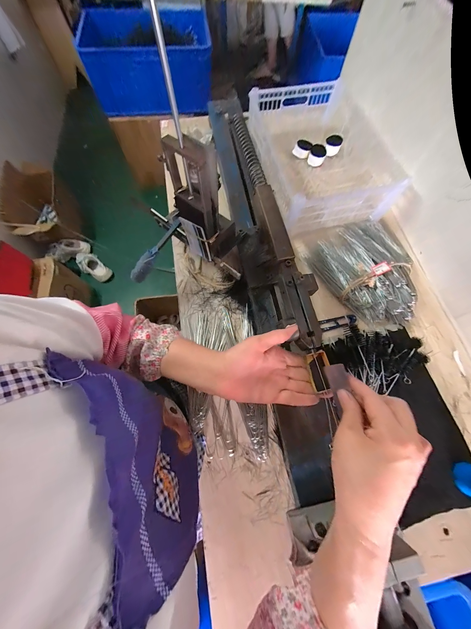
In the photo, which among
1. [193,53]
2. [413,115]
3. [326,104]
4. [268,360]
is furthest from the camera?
[193,53]

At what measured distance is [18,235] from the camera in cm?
117.4

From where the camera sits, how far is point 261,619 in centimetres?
21.4

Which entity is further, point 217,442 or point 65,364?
point 217,442

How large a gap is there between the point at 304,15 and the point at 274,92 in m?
1.369

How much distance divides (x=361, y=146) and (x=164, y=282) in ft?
4.591

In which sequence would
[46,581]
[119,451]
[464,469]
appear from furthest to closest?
[464,469] → [119,451] → [46,581]

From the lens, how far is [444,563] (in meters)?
0.341

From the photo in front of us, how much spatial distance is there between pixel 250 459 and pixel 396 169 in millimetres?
708

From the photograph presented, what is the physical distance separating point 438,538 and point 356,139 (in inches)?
33.89

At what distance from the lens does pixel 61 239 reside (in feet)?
4.094

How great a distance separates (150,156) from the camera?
95.8 cm

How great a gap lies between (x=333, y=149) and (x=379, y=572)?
82.8 centimetres

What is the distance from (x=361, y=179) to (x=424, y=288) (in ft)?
1.085

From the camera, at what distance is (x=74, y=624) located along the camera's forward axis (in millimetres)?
119

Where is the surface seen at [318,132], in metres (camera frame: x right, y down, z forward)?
(0.242, -0.528, 0.611)

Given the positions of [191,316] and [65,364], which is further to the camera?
[191,316]

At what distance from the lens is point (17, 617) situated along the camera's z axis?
0.108 metres

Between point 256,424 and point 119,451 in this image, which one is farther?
point 256,424

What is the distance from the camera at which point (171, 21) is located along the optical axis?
96.8 centimetres

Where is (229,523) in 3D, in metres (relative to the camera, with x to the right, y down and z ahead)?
(-0.009, 0.350, 0.353)

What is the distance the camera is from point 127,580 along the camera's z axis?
15.0 cm

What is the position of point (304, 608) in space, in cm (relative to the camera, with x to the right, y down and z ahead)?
(6.0, 25.3, 18.1)
